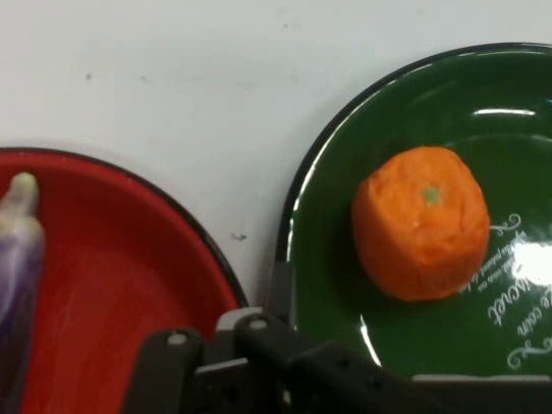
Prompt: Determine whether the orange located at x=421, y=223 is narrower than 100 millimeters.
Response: yep

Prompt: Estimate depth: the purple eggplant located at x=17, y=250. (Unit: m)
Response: 0.262 meters

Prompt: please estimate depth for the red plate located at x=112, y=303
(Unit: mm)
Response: 280 millimeters

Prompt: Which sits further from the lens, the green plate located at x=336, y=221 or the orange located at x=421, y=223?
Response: the green plate

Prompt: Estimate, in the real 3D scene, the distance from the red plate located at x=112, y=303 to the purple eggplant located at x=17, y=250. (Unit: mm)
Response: 46 millimeters

